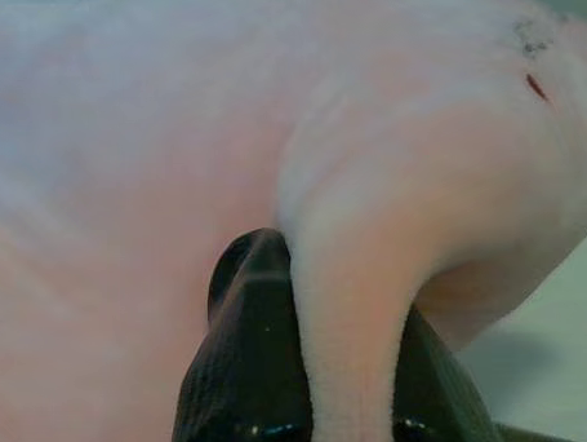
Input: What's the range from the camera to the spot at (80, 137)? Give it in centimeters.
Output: I'd say 13 centimeters.
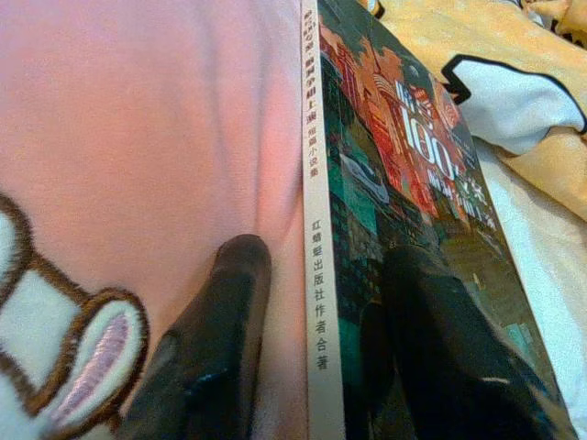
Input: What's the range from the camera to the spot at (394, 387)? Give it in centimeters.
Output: I'd say 9 centimeters.
